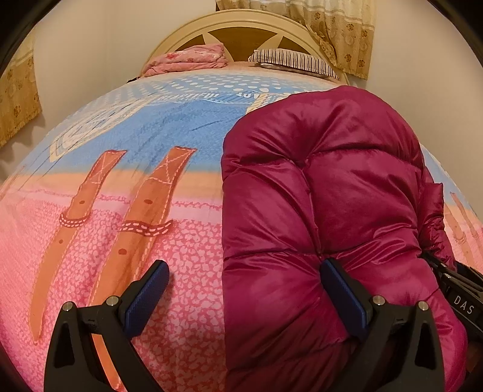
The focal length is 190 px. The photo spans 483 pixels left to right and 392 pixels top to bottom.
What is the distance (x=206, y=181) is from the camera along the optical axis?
18.4cm

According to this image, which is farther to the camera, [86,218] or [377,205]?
[86,218]

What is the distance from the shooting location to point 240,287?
90 millimetres

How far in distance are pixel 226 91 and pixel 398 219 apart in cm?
49.8

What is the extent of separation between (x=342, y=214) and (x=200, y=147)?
0.190 metres

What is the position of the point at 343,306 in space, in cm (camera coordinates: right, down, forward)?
(4.8, 4.7, 7.1)

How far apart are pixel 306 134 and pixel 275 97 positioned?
382 mm

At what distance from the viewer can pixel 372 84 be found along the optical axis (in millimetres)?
1139

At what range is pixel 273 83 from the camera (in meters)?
0.549

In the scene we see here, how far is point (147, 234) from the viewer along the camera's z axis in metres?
0.137

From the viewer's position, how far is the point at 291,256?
96 millimetres

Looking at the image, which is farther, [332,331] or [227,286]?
[227,286]

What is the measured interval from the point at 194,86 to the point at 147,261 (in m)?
0.580

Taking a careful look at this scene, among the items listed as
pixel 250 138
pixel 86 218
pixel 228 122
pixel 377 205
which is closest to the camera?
pixel 377 205

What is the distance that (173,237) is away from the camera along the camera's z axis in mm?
140

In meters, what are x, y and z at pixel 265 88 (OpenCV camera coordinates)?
(0.065, -0.357, 0.473)

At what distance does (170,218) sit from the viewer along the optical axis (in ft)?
0.499
